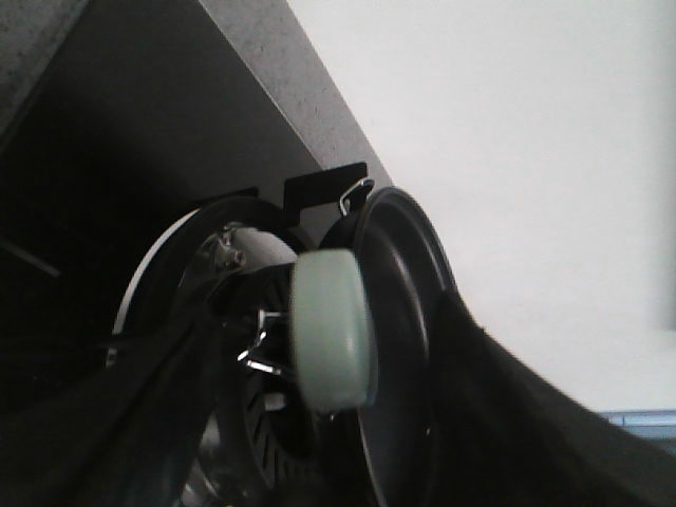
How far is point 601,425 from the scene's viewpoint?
0.073 meters

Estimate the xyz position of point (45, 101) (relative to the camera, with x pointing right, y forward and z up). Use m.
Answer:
(-0.107, 0.190, 0.047)

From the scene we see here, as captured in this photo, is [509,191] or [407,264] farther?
[509,191]

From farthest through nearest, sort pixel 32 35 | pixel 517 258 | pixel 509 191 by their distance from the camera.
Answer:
pixel 517 258 > pixel 509 191 > pixel 32 35

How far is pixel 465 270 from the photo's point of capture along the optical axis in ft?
2.233

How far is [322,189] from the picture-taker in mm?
274

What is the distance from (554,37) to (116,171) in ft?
1.068

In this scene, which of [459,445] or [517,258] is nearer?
[459,445]

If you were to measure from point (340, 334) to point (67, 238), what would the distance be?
0.422 feet

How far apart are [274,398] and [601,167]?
16.15 inches

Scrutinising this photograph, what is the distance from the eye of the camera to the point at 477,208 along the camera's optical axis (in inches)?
22.30

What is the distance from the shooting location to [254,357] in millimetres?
179

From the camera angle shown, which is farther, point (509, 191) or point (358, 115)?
point (509, 191)

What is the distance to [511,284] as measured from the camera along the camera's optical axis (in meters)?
0.697

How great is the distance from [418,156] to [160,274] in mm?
357

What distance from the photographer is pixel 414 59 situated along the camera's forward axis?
1.360 ft

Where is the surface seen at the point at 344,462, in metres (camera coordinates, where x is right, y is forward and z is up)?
(0.002, 0.163, -0.073)

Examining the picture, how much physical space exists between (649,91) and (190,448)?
44.3 cm

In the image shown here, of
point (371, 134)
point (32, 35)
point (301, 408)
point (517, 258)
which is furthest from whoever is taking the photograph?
point (517, 258)

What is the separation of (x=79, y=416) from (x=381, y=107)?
16.44 inches

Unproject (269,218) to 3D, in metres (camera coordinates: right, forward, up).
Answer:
(-0.037, 0.274, 0.006)

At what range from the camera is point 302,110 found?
1.288 feet

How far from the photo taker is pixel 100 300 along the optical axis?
7.63 inches
